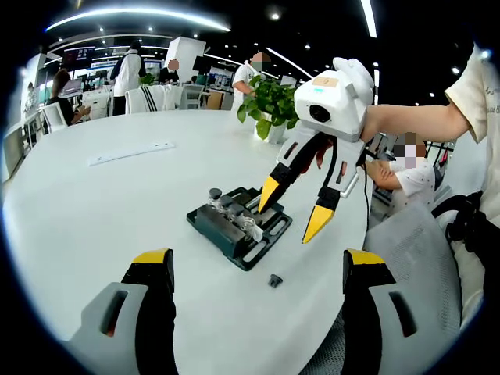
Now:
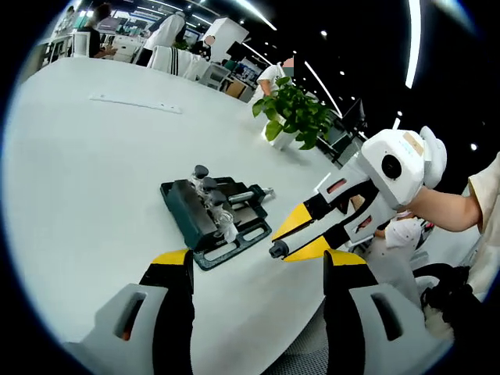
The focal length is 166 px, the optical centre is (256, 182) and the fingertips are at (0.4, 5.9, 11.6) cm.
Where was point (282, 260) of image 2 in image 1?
[303, 242]
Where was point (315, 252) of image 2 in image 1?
[321, 219]
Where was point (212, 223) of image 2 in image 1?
[240, 230]
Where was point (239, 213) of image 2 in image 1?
[258, 215]
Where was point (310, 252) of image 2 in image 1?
[318, 222]
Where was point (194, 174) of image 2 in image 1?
[211, 197]
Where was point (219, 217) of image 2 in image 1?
[243, 224]
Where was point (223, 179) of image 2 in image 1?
[235, 191]
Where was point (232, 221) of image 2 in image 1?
[255, 223]
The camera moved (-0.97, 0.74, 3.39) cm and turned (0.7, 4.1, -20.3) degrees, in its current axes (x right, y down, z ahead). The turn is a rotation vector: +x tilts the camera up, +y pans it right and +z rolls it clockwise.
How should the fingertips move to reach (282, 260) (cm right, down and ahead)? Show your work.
In image 1: (303, 242)
Lens distortion: too large to triangulate
Depth ≈ 15.8 cm
Right of the camera ≈ 2.7 cm
Down from the camera ≈ 8.1 cm
From the fingertips = (right, down, depth) − fingertips = (2.7, 8.1, 15.8) − (0.4, 5.9, 11.6) = (2.3, 2.2, 4.2) cm
Between the fingers? no
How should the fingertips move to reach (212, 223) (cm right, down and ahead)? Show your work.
In image 1: (240, 230)
Lens distortion: small
Without the rotation = (240, 230) rotated by (-0.7, -4.1, 20.3) degrees = (212, 222)
Parallax in y = 222 − 223 = -1 px, too small to triangulate
Depth ≈ 17.3 cm
Right of the camera ≈ -4.8 cm
Down from the camera ≈ 4.5 cm
From the fingertips = (right, down, depth) − fingertips = (-4.8, 4.5, 17.3) − (0.4, 5.9, 11.6) = (-5.2, -1.4, 5.7) cm
Between the fingers? no
